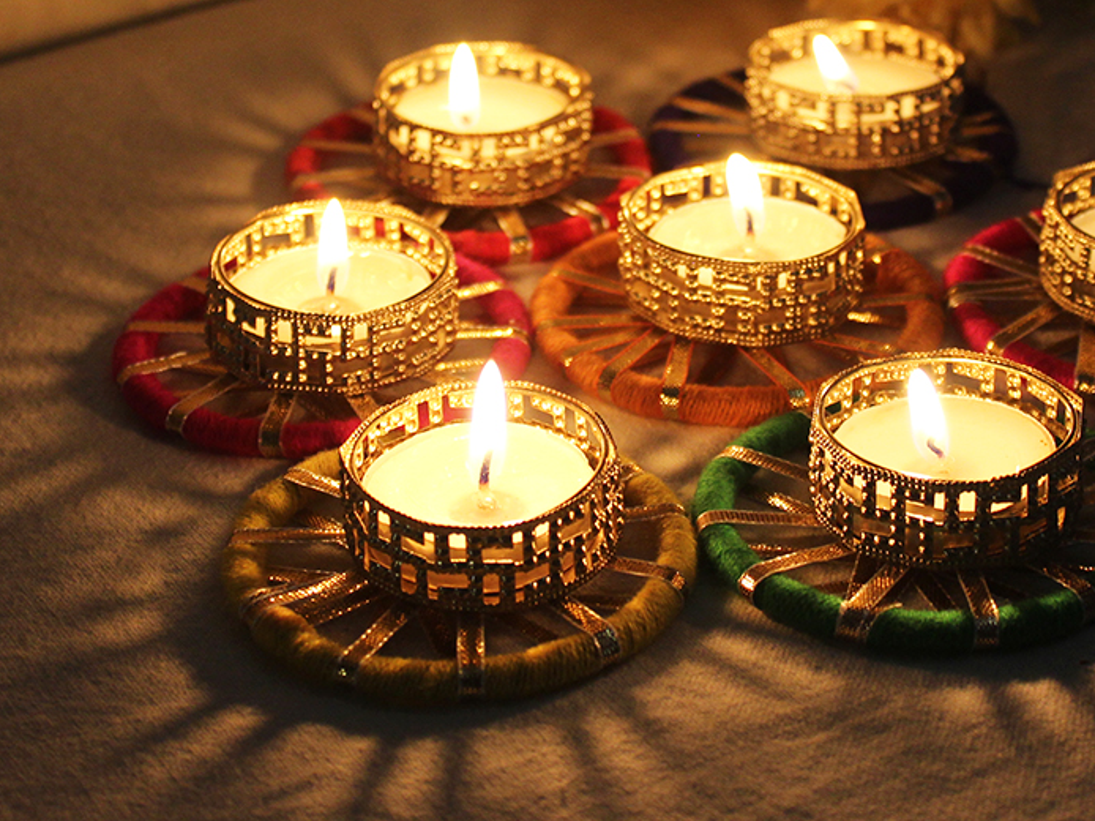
Camera-to-round thread-wrapped base near (425,635) range?
45.1 centimetres.
Camera-to-gold filigree candle holder near (483,547) range?
44.0 centimetres.
Camera-to-white wax candle near (455,480) range?
46.8 centimetres.
